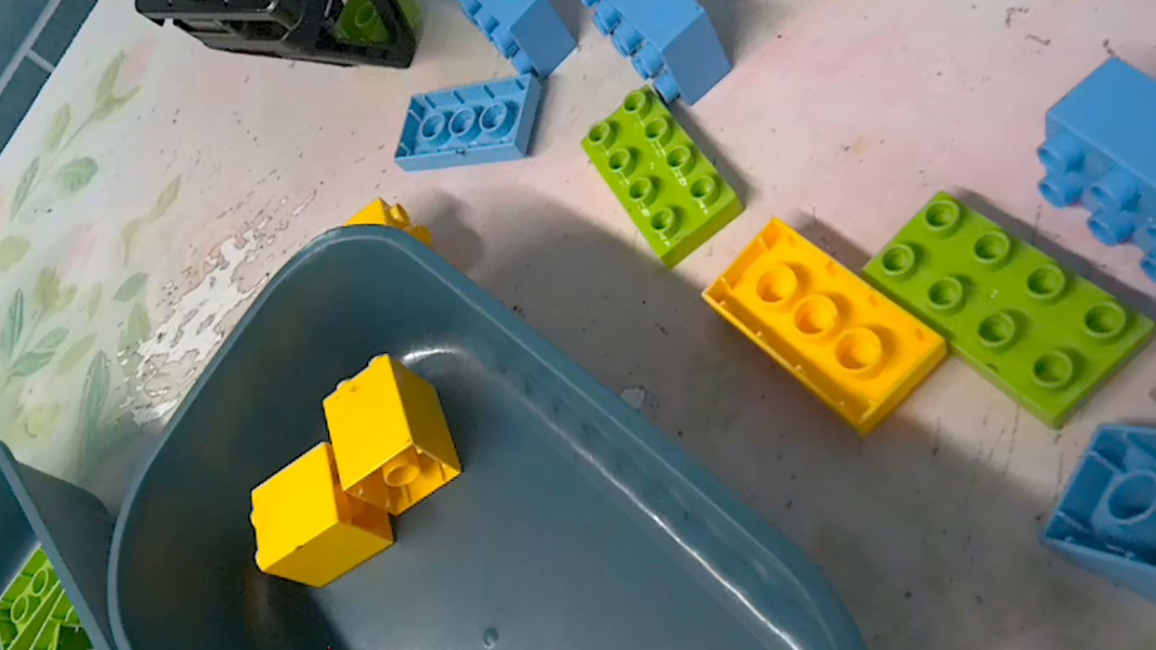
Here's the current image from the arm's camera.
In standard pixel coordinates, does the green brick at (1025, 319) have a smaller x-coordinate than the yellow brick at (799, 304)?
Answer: No.
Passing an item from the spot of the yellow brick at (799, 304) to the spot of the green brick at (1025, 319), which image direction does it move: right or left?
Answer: Right.
